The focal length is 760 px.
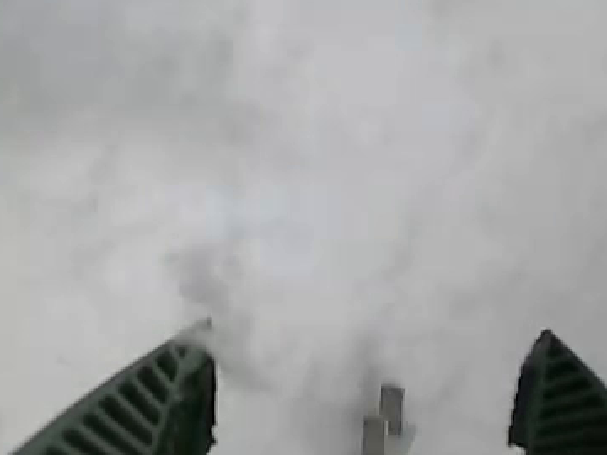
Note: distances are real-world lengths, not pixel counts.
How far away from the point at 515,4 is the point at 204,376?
0.282 ft

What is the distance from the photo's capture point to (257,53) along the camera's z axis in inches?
5.78

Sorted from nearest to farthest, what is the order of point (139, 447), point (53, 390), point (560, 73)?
point (139, 447) → point (560, 73) → point (53, 390)

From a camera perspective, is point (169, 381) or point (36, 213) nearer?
point (169, 381)

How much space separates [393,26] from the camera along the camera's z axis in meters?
0.143

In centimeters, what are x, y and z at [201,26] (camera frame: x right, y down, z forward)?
(-1.9, -3.8, 14.4)

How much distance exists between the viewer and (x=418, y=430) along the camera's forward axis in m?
0.209

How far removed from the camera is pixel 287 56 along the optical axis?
0.483ft

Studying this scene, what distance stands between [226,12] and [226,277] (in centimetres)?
6.4

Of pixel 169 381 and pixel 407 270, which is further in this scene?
pixel 407 270

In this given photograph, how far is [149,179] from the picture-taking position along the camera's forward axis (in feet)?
0.539

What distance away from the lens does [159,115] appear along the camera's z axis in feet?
0.508

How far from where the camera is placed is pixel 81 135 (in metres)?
0.158

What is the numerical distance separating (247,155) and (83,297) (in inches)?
2.35

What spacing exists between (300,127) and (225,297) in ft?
0.163

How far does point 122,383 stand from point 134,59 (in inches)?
2.72

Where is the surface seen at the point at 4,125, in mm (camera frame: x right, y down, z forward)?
(-63, -22, 157)

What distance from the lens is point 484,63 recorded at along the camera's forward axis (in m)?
0.147

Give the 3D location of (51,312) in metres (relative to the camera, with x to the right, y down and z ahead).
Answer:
(-0.064, 0.022, 0.190)

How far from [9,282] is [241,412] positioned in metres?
0.071

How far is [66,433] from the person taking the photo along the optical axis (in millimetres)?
97

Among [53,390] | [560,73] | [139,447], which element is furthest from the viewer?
[53,390]

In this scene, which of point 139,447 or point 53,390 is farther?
point 53,390
